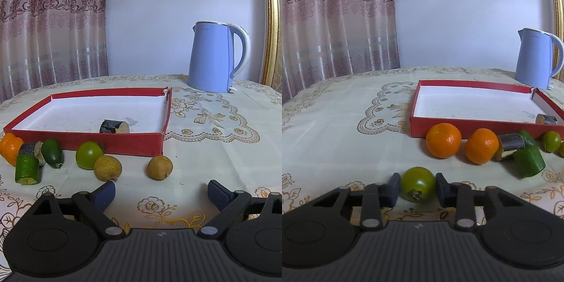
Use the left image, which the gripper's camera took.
### I'd like to know the width of the brown fruit at 160,161. Answer in mm.
Around 25mm

